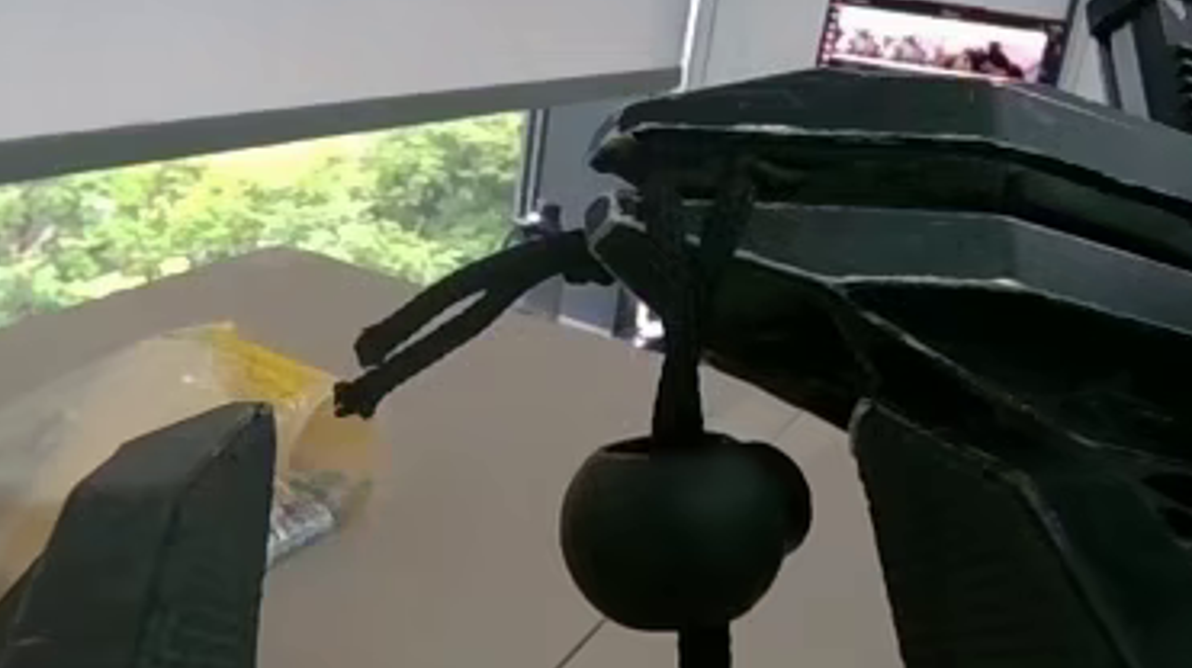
[request] wondering how long the round black toggle at (676, 534) is
Options: 0.6 cm | 0.3 cm | 2.2 cm | 1.1 cm
[reply] 2.2 cm
[request] Find the true width of the round black toggle at (676, 534). Use centimeters.
[reply] 1.5 cm
[request] i need the depth for the round black toggle at (676, 534)
Options: 29.9 cm | 51.2 cm | 10.2 cm | 17.5 cm
[reply] 10.2 cm
